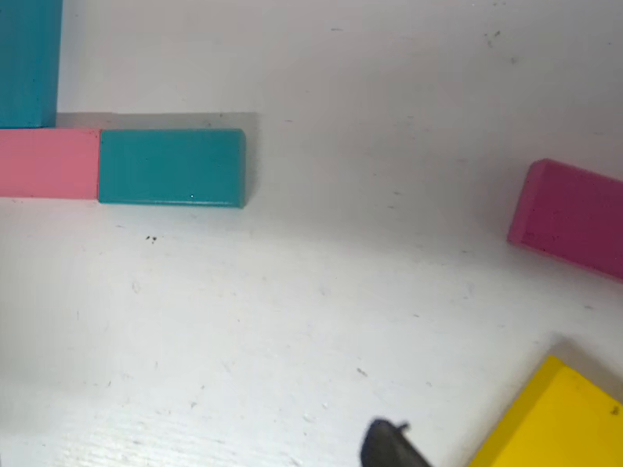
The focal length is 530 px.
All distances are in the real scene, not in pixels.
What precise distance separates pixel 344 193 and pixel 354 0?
7.3cm

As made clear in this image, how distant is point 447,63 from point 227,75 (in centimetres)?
8.5

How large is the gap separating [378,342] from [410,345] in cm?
1.1

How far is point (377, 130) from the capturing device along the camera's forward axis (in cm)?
21.9

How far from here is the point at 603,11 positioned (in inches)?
8.66

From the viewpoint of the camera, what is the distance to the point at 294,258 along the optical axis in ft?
0.718

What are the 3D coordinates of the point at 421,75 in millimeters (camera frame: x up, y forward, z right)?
(58, 219, 41)

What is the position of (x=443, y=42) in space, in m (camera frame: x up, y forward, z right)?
(0.070, 0.219, 0.049)

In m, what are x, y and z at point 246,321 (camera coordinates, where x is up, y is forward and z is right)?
(-0.032, 0.219, -0.027)

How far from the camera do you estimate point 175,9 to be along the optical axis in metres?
0.216

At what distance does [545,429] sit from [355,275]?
70mm

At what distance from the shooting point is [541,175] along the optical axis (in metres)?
0.206

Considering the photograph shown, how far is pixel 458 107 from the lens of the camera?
21.9 cm

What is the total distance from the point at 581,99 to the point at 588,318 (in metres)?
0.072

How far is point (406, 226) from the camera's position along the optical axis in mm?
220

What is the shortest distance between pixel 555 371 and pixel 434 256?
1.86 inches

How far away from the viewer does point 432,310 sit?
0.721 ft

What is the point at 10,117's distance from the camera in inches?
7.91
